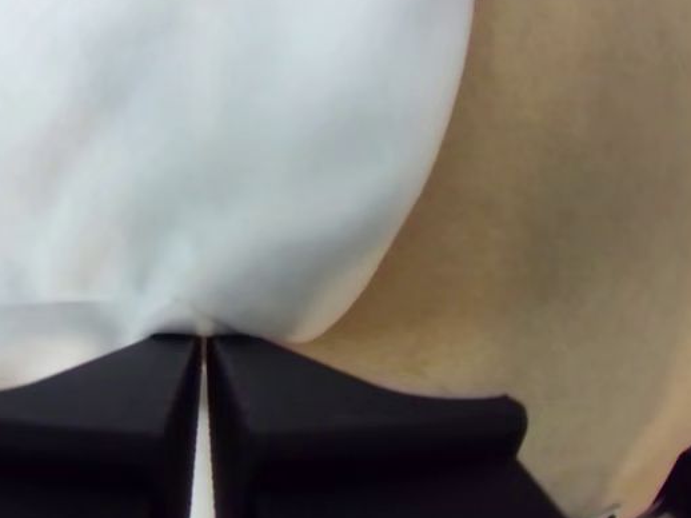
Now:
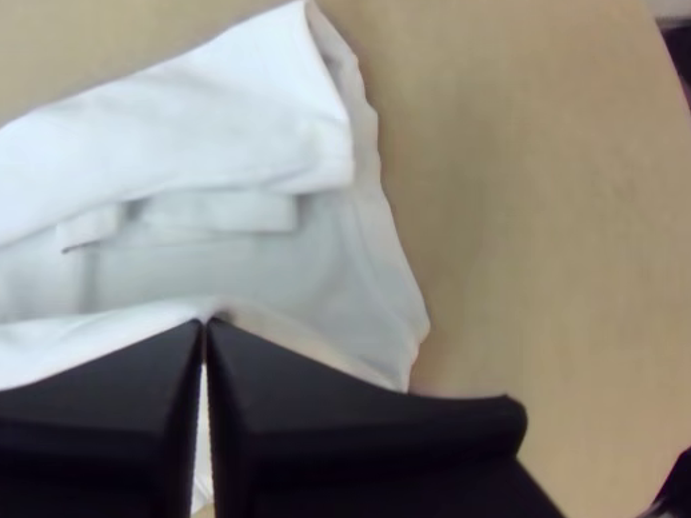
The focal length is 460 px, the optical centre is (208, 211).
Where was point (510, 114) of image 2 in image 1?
out of view
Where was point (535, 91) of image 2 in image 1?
out of view
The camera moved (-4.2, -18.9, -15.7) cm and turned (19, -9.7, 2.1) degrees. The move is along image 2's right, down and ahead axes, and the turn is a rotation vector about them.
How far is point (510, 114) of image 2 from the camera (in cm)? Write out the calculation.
In image 1: out of view, so can't triangulate
Depth: about 24.3 cm
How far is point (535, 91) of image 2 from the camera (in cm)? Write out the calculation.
In image 1: out of view, so can't triangulate
Depth: about 23.8 cm
